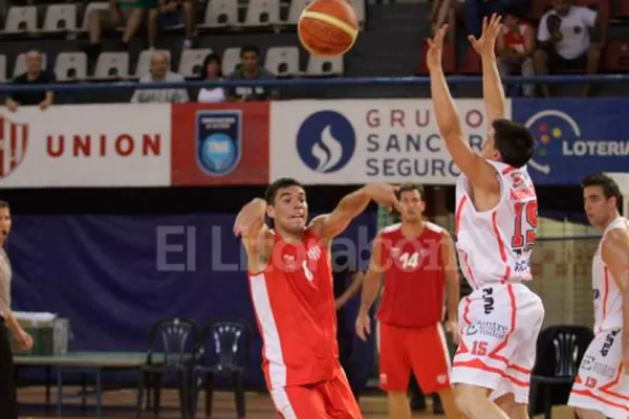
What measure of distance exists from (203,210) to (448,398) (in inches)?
235

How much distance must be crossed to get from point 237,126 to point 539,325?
659cm

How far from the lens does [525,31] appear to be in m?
14.4

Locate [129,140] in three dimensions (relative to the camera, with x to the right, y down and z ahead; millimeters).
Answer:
(-1941, -720, 13125)

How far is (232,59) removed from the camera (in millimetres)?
16016

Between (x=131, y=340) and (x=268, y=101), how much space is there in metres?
3.82

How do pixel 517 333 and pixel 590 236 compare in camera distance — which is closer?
pixel 517 333

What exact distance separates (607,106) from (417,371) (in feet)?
12.5

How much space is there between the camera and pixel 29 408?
13414mm

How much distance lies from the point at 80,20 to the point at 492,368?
12.4m

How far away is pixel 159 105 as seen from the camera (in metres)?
13.0

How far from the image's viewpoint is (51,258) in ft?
49.6

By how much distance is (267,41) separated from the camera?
1641 centimetres

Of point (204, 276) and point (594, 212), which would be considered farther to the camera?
point (204, 276)

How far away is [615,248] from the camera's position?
7.61 metres

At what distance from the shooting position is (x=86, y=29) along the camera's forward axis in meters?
17.4

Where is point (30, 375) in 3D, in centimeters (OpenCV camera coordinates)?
(-345, 202, 1523)

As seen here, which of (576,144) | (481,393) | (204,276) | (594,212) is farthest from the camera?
(204,276)

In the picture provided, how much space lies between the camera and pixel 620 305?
25.9 feet

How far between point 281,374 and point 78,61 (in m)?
10.8

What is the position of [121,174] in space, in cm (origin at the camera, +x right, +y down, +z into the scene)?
(-204, -37, 1318)

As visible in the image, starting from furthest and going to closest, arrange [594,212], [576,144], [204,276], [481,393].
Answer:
[204,276]
[576,144]
[594,212]
[481,393]

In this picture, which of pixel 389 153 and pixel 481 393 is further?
pixel 389 153
